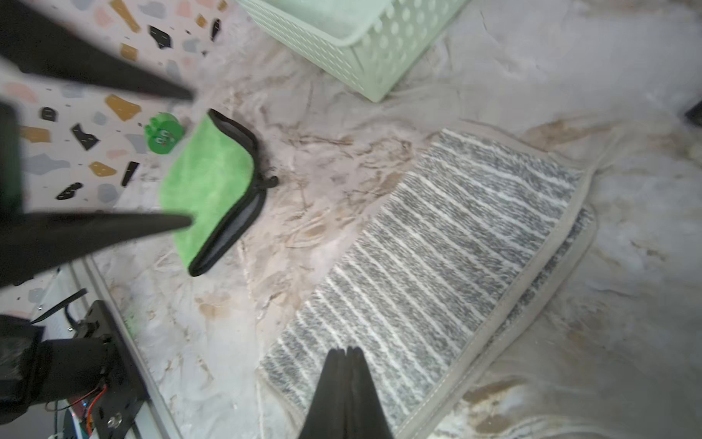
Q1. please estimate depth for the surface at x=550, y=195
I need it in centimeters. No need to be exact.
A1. about 19 cm

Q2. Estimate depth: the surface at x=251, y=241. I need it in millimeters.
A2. about 300 mm

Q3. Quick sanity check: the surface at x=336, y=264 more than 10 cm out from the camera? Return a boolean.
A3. true

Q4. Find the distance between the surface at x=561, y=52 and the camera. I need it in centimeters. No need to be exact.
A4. about 21 cm

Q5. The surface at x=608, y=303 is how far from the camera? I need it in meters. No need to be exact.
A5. about 0.16 m

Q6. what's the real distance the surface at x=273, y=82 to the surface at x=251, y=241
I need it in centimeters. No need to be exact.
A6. about 23 cm

